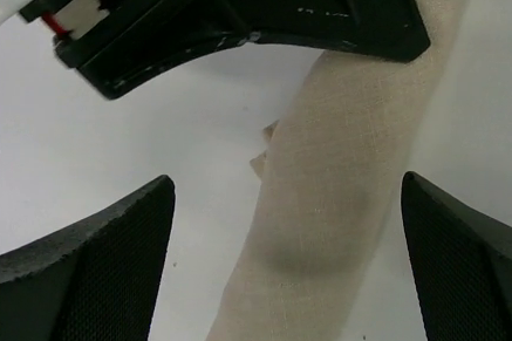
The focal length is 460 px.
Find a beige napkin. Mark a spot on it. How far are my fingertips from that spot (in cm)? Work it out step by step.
Where the fingertips would meet: at (283, 183), depth ≈ 14.9 cm
Beige napkin: at (341, 196), depth ≈ 18.3 cm
Ahead = object depth - fingertip depth = 18.3 - 14.9 = 3.4 cm
Right of the fingertips ≈ 2.3 cm
Down from the fingertips ≈ 0.9 cm
Distance = sqrt(ahead^2 + right^2 + down^2) = sqrt(3.4^2 + 2.3^2 + 0.9^2) = 4.2 cm
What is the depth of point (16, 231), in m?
0.39
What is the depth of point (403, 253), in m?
0.20
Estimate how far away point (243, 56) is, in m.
0.26
